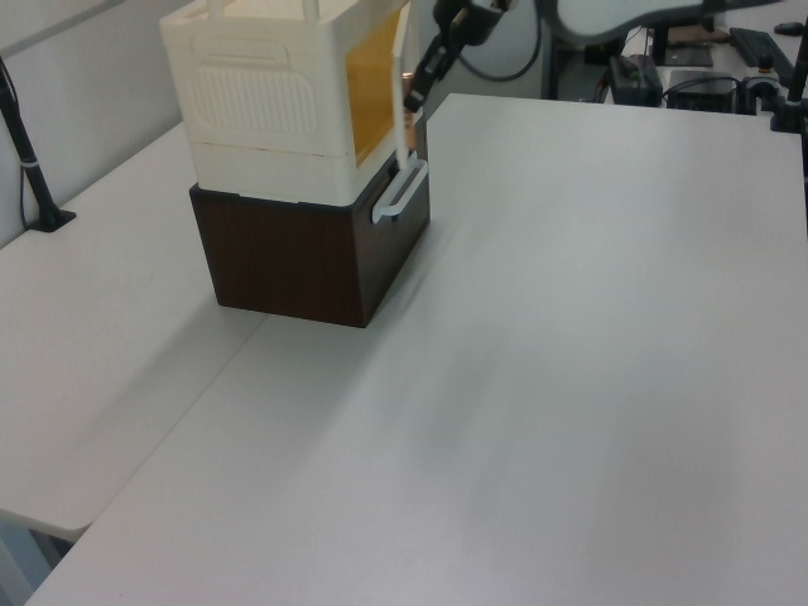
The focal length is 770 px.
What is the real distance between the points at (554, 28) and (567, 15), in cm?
3.0
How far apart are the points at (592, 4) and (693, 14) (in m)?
0.101
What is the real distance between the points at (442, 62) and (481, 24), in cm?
6.7
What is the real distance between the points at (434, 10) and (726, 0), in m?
0.327
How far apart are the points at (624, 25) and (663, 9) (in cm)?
3.8
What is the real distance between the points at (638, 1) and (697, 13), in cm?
6.1
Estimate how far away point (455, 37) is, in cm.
90.0
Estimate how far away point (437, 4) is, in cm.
90.4
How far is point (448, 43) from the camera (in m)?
0.907
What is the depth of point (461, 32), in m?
0.893
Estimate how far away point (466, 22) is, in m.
0.883
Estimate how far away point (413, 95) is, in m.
0.989
